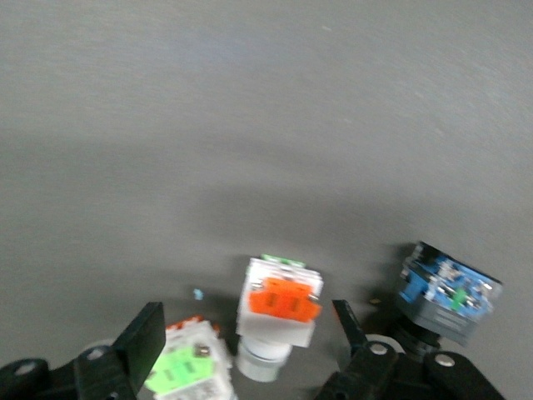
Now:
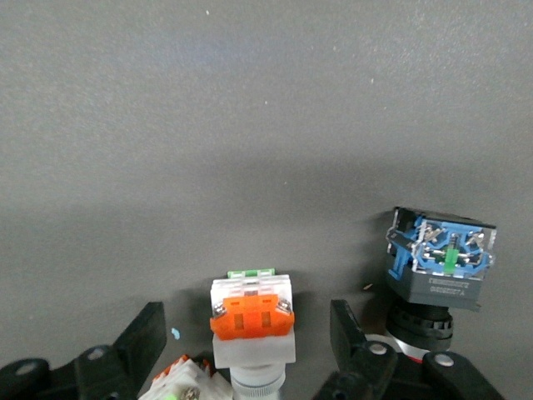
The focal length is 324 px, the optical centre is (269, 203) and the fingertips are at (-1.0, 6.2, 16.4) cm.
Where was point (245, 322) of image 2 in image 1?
[277, 302]
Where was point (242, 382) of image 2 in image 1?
[252, 351]
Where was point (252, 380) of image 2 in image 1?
[261, 352]
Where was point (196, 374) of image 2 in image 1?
[210, 335]
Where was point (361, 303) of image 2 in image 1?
[366, 313]
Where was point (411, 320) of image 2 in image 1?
[409, 338]
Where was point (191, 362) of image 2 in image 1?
[207, 323]
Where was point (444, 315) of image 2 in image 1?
[434, 342]
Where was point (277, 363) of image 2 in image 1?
[288, 344]
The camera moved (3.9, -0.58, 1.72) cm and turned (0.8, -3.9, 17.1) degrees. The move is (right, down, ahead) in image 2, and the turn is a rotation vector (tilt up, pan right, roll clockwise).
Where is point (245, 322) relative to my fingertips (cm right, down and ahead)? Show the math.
In image 1: (277, 302)
Lens distortion: small
With the camera's turn undone = (277, 302) rotated by (-0.8, 3.9, -17.1) degrees = (329, 298)
Disparity in x = 329 - 245 = 84 px
Pixels from centre = 329 - 269 = 60 px
Depth = (focal length * move right - pixels from centre * move ahead) / disparity = (324 * 3.9 - 60 * 1.72) / 84 = (1263.6 - 103.2) / 84 = 1160.4 / 84 = 13.8 cm
Right of the camera = (x - centre x) * depth / focal length = (245 - 269) * 13.8 / 324 = -1.0 cm
Down from the camera = (y - centre y) * depth / focal length = (322 - 203) * 13.8 / 324 = 5.1 cm
Offset = (right, down, depth) - fingertips = (-1.0, 5.1, 13.8) - (-1.0, 6.2, 16.4) = (0.0, -1.1, -2.6) cm
Between the fingers? maybe
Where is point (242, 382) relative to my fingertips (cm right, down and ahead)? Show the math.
In image 1: (252, 351)
Lens distortion: small
With the camera's turn undone = (252, 351) rotated by (-0.8, 3.9, -17.1) degrees = (319, 352)
Disparity in x = 319 - 242 = 77 px
Pixels from centre = 319 - 269 = 50 px
Depth = (focal length * move right - pixels from centre * move ahead) / disparity = (324 * 3.9 - 50 * 1.72) / 77 = (1263.6 - 86) / 77 = 1177.6 / 77 = 15.3 cm
Right of the camera = (x - centre x) * depth / focal length = (242 - 269) * 15.3 / 324 = -1.3 cm
Down from the camera = (y - centre y) * depth / focal length = (382 - 203) * 15.3 / 324 = 8.5 cm
Offset = (right, down, depth) - fingertips = (-1.3, 8.5, 15.3) - (-1.0, 6.2, 16.4) = (-0.3, 2.3, -1.1) cm
Between the fingers? no
